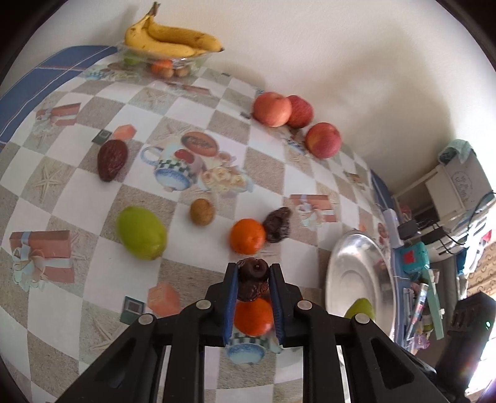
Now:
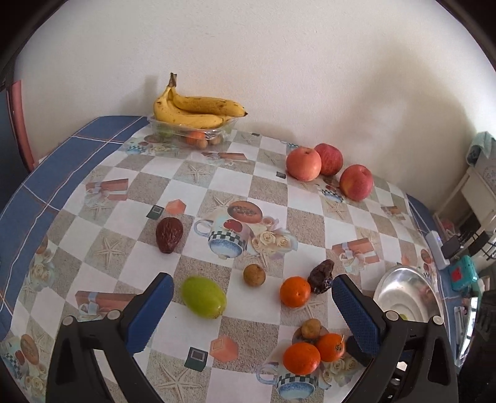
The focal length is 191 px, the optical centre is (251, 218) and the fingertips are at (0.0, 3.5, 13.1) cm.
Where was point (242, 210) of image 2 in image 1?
[197, 141]
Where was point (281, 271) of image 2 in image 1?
[233, 212]
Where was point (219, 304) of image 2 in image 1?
[158, 242]
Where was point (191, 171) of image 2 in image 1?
[150, 97]
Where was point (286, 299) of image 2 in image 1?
[237, 244]
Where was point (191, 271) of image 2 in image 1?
[131, 203]
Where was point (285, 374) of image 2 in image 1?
[234, 333]
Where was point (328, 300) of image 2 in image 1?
[282, 252]
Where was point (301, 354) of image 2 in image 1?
[252, 311]
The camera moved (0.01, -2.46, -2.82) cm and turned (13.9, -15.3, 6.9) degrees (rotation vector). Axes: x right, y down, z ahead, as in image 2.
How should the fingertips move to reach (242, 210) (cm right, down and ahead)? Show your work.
In image 1: (197, 141)
Lens distortion: too large to triangulate
Estimated depth ~ 29.2 cm
Right of the camera = (x - centre x) * depth / focal length = (242 - 251) * 29.2 / 191 = -1.4 cm
Down from the camera = (y - centre y) * depth / focal length = (210 - 218) * 29.2 / 191 = -1.2 cm
From the fingertips = (right, down, depth) - fingertips = (-1.4, -1.2, 29.2) - (0.0, 3.5, 13.1) = (-1.4, -4.7, 16.1) cm
Between the fingers? no
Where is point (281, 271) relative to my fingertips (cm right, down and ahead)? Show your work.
In image 1: (233, 212)
Lens distortion: too large to triangulate
Estimated depth ~ 24.2 cm
Right of the camera ~ 4.1 cm
Down from the camera ~ 7.1 cm
From the fingertips = (right, down, depth) - fingertips = (4.1, 7.1, 24.2) - (0.0, 3.5, 13.1) = (4.1, 3.6, 11.1) cm
Between the fingers? no
